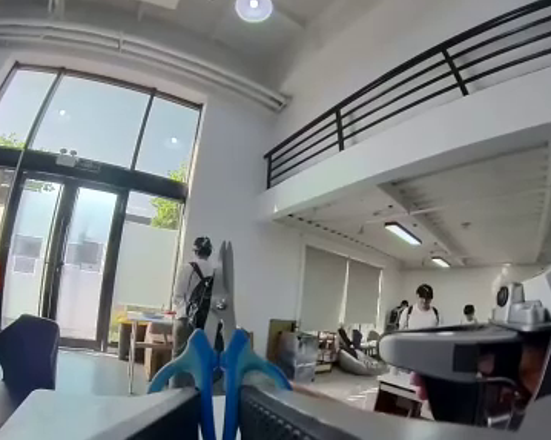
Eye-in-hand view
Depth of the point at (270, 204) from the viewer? 3.99 m
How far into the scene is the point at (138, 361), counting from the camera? 2.32 m
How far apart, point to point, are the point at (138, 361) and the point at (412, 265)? 6.91 m
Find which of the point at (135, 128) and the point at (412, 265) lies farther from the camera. The point at (412, 265)
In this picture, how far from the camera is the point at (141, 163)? 3.36 m
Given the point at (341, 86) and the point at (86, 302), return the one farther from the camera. The point at (341, 86)
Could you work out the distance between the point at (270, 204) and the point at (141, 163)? 2.22 m
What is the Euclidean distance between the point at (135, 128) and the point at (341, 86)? 3.30 m
